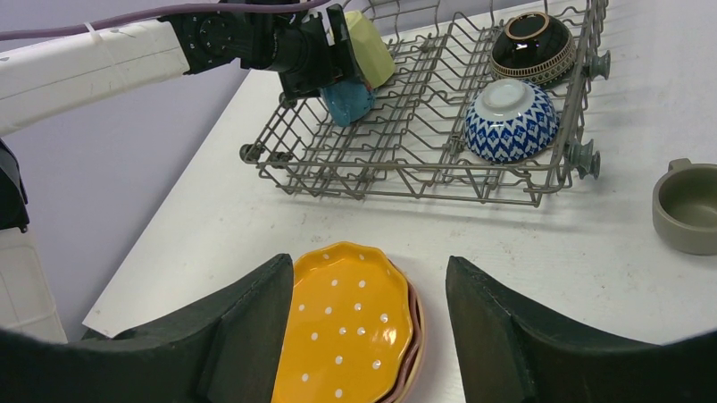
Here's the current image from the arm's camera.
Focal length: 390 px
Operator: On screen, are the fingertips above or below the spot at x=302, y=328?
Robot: above
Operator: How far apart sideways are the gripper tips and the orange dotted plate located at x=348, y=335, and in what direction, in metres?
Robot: left by 0.024 m
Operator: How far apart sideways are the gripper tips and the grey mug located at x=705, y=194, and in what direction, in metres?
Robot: right by 0.290 m
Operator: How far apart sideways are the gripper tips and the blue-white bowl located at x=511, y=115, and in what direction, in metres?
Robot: right by 0.159 m
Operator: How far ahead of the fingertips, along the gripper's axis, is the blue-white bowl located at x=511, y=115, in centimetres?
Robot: around 28.8 cm
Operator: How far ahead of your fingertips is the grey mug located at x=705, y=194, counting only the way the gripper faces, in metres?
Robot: around 0.144 m
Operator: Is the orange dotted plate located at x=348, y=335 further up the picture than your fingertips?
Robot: no
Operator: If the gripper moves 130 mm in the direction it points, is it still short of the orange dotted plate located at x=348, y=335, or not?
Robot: no
